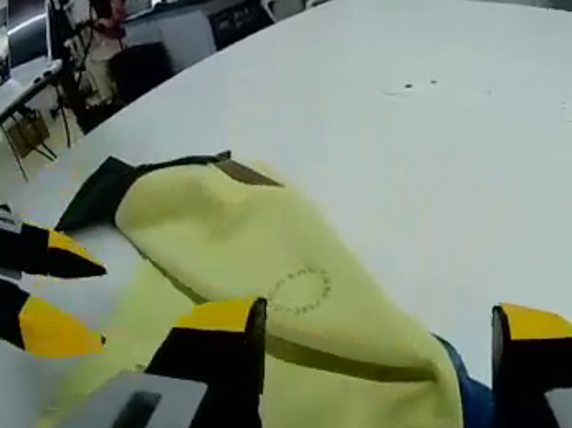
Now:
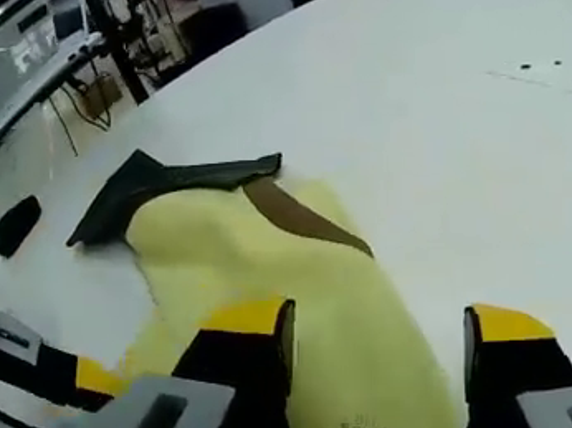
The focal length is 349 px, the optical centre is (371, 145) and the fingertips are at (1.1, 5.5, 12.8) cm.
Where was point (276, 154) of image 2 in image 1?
[227, 151]
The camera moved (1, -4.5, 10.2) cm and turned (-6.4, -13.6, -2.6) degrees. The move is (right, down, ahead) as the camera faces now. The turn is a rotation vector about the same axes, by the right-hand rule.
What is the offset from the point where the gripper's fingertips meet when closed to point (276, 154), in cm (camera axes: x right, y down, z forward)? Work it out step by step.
Match in image 1: (227, 151)
Lens distortion: small
With the camera's turn undone = (227, 151) rotated by (6.4, 13.6, 2.6) degrees = (317, 108)
Parallax in y = 108 - 154 = -46 px
Pixels from centre = 108 - 145 = -37 px
Depth = (focal length · move down - pixels from centre · move ahead) / parallax = (349 · (-4.5) - (-37) · 10.2) / (-46) = (-1570.5 - (-377.4)) / (-46) = -1193.1 / (-46) = 25.9 cm
Right of the camera ≈ -7.2 cm
Down from the camera ≈ 0.7 cm
Offset = (right, down, depth) - fingertips = (-7.2, 0.7, 25.9) - (1.1, 5.5, 12.8) = (-8.3, -4.8, 13.1) cm
Between the fingers? no
